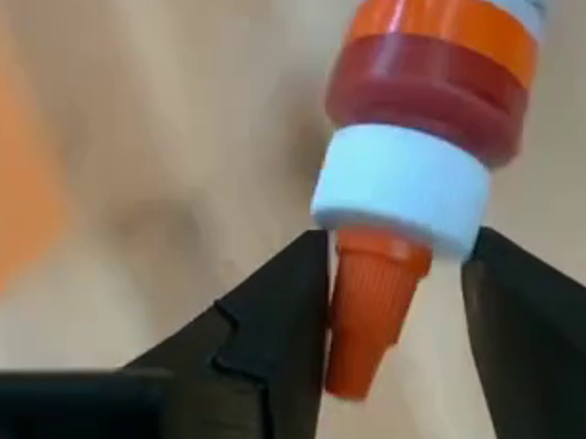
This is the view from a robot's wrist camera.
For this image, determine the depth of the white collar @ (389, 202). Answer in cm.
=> 9 cm
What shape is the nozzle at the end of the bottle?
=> A tapered cylinder, narrower at the tip
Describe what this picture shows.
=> A blurry close-up shows a bottle with a red body, an orange band, a white collar and a red-orange nozzle pointing down between two dark gripper fingers, over a pale tan surface.
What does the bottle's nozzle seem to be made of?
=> Plastic
